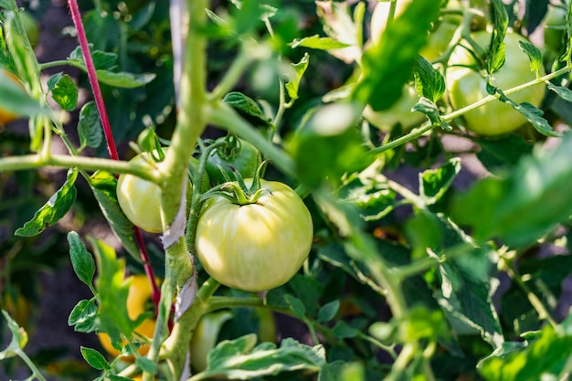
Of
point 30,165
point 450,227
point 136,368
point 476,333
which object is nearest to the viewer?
point 30,165

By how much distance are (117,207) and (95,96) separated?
87 millimetres

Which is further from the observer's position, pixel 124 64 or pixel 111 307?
pixel 124 64

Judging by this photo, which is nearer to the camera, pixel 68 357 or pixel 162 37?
pixel 162 37

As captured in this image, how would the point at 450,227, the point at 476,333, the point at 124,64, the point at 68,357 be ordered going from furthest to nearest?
the point at 68,357 → the point at 124,64 → the point at 476,333 → the point at 450,227

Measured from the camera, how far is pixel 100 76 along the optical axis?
470mm

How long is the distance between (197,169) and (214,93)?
18 centimetres

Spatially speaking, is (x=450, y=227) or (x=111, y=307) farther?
(x=450, y=227)

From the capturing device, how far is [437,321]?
20cm

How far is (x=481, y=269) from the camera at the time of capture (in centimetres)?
21

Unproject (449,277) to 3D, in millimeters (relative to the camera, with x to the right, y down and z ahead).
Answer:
(107, 57, 413)

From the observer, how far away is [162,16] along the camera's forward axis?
31.0 inches

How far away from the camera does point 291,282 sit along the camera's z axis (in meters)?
0.55

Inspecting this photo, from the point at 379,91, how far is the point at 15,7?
32 centimetres

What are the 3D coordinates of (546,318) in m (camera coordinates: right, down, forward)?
(0.25, 0.12, 0.60)

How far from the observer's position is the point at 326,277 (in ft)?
2.46

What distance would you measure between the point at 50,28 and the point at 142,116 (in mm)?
441

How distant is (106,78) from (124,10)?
0.42m

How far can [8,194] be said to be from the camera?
1.10 metres

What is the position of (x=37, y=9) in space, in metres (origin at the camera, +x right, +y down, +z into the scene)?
(-0.33, -0.24, 0.83)

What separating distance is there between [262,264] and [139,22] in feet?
1.59

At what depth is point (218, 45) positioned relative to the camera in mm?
954

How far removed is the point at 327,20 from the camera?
0.59 m
